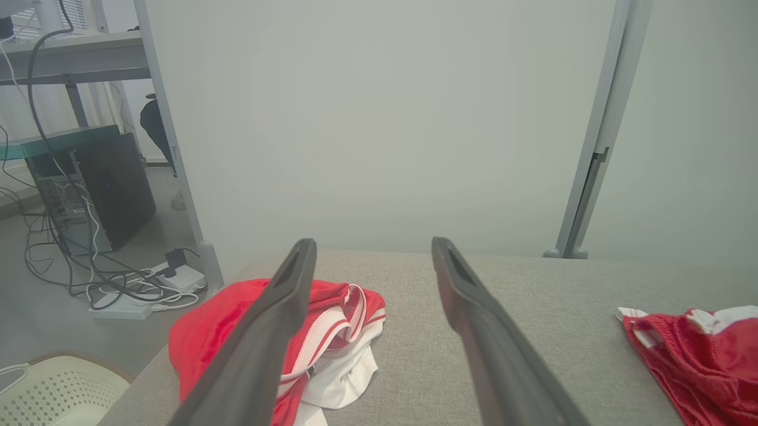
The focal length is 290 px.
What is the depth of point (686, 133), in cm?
61.8
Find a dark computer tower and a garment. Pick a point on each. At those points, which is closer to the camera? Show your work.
Dark computer tower: pixel (101, 163), depth: about 125.4 cm
Garment: pixel (696, 347), depth: about 23.8 cm
Compare the depths: 23.8 < 125.4
Answer: garment
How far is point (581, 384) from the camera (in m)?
0.253
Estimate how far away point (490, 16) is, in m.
0.565
